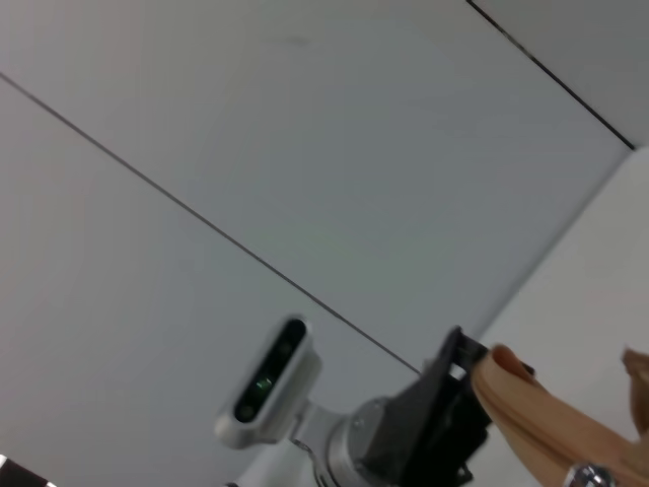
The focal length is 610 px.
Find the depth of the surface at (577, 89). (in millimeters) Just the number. 737
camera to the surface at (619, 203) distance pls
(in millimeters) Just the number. 709
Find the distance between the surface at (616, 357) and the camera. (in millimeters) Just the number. 561
